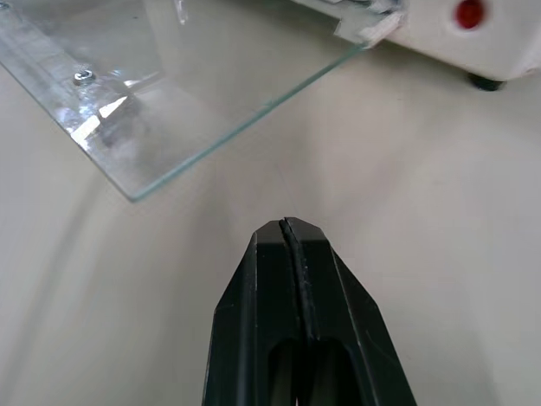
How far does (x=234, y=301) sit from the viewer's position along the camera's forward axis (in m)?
0.065

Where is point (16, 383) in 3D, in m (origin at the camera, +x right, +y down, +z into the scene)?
(-0.084, 0.060, 0.111)

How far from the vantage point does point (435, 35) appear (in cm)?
15.9

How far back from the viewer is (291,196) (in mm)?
144

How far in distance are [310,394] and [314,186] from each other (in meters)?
0.095

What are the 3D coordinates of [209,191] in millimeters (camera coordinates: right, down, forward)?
(-26, -5, 146)

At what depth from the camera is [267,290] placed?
2.52 inches

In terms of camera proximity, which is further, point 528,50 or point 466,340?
point 528,50

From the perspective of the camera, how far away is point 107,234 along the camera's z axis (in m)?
0.143

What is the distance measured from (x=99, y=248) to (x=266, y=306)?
10.5 centimetres

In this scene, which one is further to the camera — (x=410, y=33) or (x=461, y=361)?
(x=410, y=33)

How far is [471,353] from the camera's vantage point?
0.329 ft

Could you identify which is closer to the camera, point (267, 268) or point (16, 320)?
point (267, 268)

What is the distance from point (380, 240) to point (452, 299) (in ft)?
0.100

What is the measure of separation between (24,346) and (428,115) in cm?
19.8

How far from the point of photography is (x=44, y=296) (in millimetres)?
129

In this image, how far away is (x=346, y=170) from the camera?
0.498 feet
